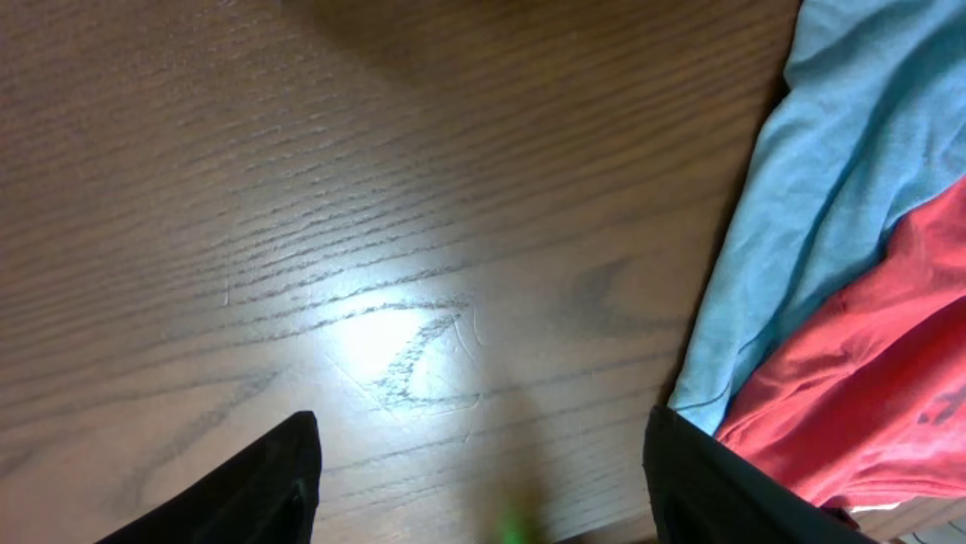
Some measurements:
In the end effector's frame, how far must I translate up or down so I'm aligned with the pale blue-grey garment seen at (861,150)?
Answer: 1.3 inches up
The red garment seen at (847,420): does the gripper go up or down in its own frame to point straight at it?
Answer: down
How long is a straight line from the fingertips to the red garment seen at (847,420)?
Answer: 9.8 inches
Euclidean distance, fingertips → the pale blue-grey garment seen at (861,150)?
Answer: 8.3 inches
